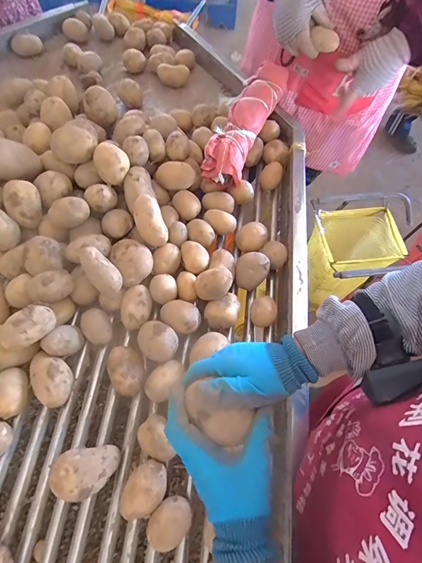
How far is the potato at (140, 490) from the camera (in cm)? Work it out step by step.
Endpoints: (158, 462), (128, 521)
True size ≈ 9.0 cm
Size in the image = √((158 − 128)² + (521 − 462)²) = 66 px
Focal length ≈ 320 px
Depth = focal length × true size / size in the image = 320 × 9.0 / 66 = 43.6 cm
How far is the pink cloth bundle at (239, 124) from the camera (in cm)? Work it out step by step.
Endpoints: (272, 62), (213, 182)
True size ≈ 27.8 cm
Size in the image = √((272 − 213)² + (182 − 62)²) = 134 px
Depth = focal length × true size / size in the image = 320 × 27.8 / 134 = 66.4 cm
